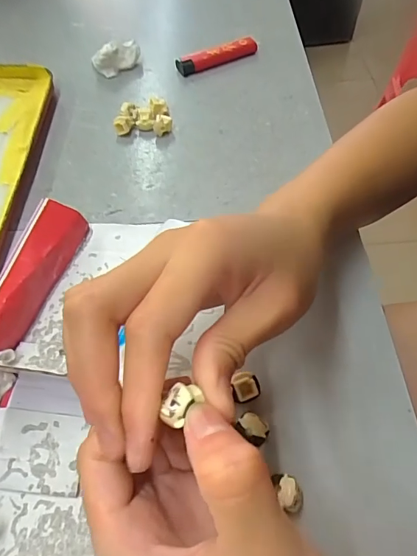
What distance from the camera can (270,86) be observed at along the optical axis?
0.377m

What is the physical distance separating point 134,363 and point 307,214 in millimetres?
114

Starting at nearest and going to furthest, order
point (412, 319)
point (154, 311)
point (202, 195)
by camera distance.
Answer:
1. point (154, 311)
2. point (202, 195)
3. point (412, 319)

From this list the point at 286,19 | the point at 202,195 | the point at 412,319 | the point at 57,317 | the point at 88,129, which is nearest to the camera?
the point at 57,317

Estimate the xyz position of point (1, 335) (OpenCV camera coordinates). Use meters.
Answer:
(-0.111, 0.031, 0.225)

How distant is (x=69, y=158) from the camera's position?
336mm

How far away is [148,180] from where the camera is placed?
1.053ft

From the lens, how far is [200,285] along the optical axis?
0.148 metres

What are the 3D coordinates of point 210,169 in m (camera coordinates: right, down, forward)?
(0.001, -0.083, 0.323)

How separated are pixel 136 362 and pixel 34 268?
138 millimetres

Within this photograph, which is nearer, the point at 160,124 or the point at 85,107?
the point at 160,124

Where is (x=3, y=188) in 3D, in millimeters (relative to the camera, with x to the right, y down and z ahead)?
(-151, -66, 309)

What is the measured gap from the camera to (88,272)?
0.900 ft

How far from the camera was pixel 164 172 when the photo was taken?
32.4cm

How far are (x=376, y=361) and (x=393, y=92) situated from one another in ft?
4.619

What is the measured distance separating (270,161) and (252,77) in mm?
107

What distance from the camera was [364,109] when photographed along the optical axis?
1646mm

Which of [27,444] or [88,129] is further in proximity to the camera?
[88,129]

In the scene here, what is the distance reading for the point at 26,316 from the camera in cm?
24.3

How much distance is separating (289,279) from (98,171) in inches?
8.38

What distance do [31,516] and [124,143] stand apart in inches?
10.47

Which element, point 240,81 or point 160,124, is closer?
point 160,124

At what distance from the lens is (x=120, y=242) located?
0.944 ft
